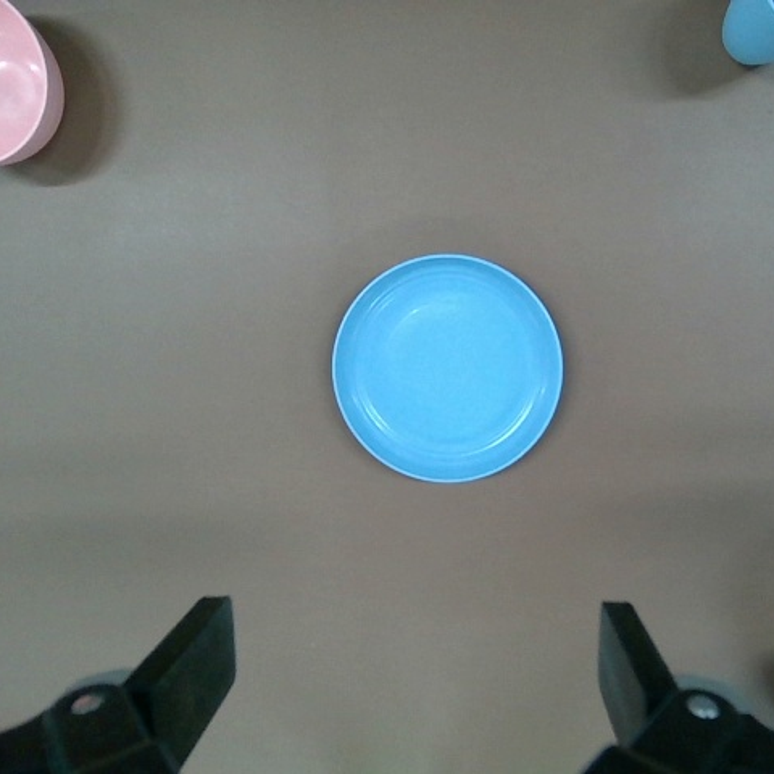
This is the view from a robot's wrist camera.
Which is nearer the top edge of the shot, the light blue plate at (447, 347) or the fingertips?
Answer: the light blue plate at (447, 347)
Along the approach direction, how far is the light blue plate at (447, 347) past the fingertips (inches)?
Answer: 15.7 in
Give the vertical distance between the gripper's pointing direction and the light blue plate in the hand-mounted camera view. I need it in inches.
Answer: up: 2.0 in
